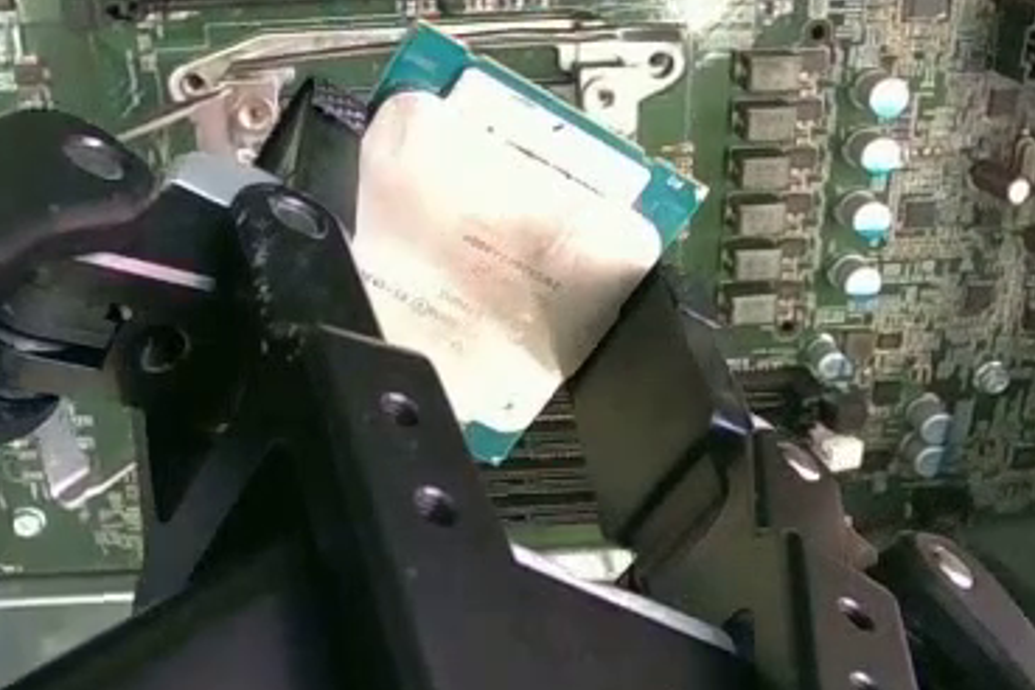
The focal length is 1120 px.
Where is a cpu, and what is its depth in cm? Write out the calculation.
Location: (503, 276)
Edge pixels: (360, 179), (605, 332)
Apparent size = sqrt((605 - 360)^2 + (332 - 179)^2) = 289 px
True size: about 4.1 cm
Distance = focal length * true size / apparent size = 1120 * 4.1 / 289 = 15.9 cm
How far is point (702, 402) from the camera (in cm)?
13.2
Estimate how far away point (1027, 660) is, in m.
0.105
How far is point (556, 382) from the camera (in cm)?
16.0
